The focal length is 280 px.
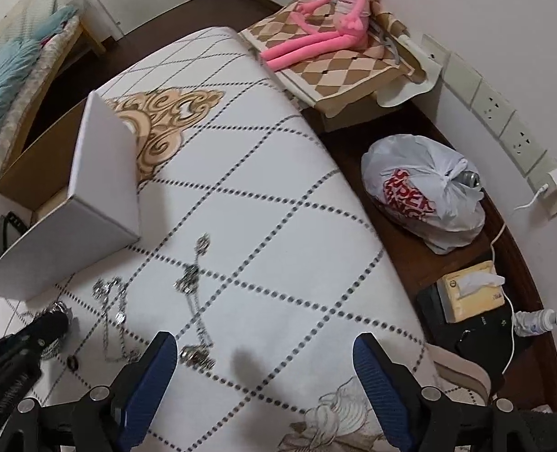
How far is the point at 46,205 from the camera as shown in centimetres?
24.0

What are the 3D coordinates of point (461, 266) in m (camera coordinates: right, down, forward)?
(0.416, 0.078, 0.534)

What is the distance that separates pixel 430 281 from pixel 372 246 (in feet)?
1.588

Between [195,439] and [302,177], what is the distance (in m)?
0.180

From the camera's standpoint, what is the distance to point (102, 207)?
154mm

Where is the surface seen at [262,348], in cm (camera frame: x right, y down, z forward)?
(-0.9, 6.7, 14.4)

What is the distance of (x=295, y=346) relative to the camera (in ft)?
0.462

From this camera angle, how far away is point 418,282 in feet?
1.789

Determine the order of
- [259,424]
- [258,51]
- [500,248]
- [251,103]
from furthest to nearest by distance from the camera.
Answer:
1. [258,51]
2. [500,248]
3. [251,103]
4. [259,424]

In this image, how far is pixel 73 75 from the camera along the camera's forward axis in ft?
5.185

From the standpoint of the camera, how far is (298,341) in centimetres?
14.2

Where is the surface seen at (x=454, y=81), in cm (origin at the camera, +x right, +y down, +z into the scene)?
(37.3, -32.1, 45.5)

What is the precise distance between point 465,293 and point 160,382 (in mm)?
534

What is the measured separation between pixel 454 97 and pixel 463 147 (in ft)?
0.403

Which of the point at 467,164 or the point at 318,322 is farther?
the point at 467,164

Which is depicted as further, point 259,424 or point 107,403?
point 259,424

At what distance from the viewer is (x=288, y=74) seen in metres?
0.588

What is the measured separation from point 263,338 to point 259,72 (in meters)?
0.237

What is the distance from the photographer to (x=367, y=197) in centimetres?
63.3

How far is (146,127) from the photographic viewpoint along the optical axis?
0.246 meters

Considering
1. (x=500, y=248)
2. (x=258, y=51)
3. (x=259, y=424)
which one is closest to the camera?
(x=259, y=424)

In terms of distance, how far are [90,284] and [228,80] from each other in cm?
22.4

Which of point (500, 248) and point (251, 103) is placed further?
point (500, 248)
